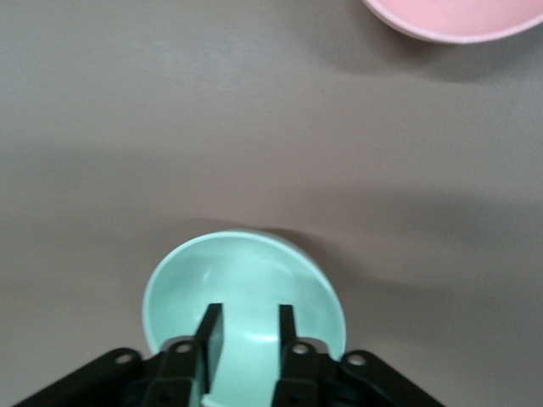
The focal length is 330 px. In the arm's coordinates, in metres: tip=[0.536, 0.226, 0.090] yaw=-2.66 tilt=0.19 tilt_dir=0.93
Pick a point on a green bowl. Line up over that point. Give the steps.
Green bowl: pixel (245, 287)
Where the gripper would land: (277, 263)
Offset right in the image ≈ -0.025 m
Offset up in the image ≈ -0.023 m
Image right, in the arm's axes = (cos(yaw), sin(yaw)) = (cos(-2.66), sin(-2.66)) = (-0.886, -0.463)
Image up, in the arm's axes = (-sin(yaw), cos(yaw)) = (0.463, -0.886)
Move = offset right * image right + offset up * image up = -0.025 * (-0.886, -0.463) + (-0.023) * (0.463, -0.886) = (0.012, 0.032) m
Goal = tip + move = (0.536, 0.226) + (0.012, 0.032) = (0.548, 0.258) m
Distance to move = sqrt(0.012^2 + 0.032^2) = 0.034 m
Lined up before moving (within 0.02 m)? 0.034 >= 0.02, so no
